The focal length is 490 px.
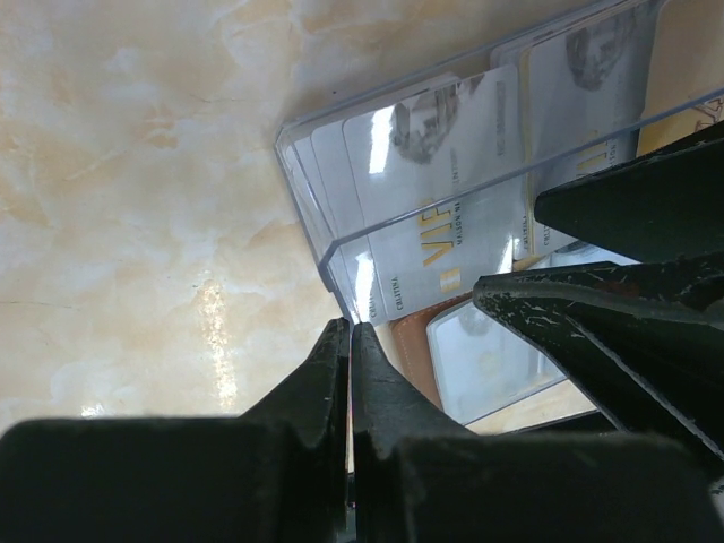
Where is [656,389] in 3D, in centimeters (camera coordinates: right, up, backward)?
(7.2, -2.9, -12.1)

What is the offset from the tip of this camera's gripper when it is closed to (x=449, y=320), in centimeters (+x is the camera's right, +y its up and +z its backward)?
(4.1, -0.1, -5.7)

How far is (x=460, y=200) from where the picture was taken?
6.57 inches

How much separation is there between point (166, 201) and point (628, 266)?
0.418 feet

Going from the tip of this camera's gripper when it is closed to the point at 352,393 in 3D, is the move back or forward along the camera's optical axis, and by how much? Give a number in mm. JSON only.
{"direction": "back", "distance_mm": 58}

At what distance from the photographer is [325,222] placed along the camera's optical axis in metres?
0.159

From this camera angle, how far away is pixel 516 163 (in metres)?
0.165

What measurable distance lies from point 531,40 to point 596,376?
10.1 cm

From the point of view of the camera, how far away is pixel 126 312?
169 millimetres

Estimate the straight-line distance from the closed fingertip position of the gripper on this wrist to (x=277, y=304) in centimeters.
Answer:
4.9

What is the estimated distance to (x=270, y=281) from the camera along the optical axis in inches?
7.11

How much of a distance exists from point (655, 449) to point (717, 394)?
0.105 metres

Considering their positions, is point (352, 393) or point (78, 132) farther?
point (78, 132)

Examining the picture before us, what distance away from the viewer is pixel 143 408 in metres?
0.202

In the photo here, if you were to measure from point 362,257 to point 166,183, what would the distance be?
0.221 ft

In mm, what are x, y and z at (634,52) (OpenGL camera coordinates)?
(86, 69, -156)

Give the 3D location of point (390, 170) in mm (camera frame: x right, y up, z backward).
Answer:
(9, 31, -153)

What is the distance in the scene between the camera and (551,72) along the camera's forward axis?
0.151 m

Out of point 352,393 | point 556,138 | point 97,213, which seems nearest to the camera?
point 352,393

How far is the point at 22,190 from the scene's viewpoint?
132 millimetres

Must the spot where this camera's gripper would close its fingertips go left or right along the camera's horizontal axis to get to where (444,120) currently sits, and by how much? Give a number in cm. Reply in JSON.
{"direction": "right", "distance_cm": 2.9}

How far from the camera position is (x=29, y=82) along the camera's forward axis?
0.117 metres

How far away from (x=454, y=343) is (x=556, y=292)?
0.304 ft

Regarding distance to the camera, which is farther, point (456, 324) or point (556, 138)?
point (456, 324)

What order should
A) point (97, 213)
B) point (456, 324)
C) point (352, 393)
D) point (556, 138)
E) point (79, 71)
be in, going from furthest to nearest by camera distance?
point (456, 324)
point (556, 138)
point (97, 213)
point (79, 71)
point (352, 393)

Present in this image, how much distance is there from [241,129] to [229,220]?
3.1 centimetres

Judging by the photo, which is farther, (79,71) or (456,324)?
(456,324)
